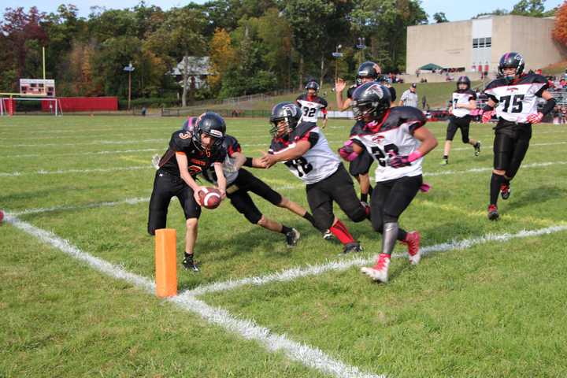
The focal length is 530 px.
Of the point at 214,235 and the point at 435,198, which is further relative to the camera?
the point at 435,198

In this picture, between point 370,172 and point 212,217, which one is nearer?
point 212,217

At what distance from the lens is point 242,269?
482cm

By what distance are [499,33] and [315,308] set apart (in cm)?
6777

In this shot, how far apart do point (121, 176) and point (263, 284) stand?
6523mm

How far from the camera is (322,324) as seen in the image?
3.61 metres

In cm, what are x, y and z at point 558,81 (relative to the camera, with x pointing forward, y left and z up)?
(4016, -2070, 809)

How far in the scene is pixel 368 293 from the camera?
165 inches

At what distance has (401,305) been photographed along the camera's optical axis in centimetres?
393

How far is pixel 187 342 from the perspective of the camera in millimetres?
3346

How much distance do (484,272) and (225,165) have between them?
2.54 metres

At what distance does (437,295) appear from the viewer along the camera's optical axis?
4.08 meters

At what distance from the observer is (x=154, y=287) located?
438 cm

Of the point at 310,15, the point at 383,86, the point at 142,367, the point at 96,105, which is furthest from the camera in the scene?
the point at 310,15

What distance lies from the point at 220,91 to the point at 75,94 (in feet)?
62.6

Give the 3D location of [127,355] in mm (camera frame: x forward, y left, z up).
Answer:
(3205, 938, -1000)

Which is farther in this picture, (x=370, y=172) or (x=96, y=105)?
(x=96, y=105)

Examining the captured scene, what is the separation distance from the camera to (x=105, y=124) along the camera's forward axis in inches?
1133

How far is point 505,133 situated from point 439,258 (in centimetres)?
288

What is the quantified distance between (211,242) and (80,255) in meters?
1.34

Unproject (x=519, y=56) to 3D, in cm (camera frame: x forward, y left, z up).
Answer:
(693, -306, 172)

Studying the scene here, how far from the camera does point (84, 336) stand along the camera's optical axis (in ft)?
11.2

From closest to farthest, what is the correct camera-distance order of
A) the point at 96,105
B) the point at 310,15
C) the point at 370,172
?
the point at 370,172, the point at 96,105, the point at 310,15
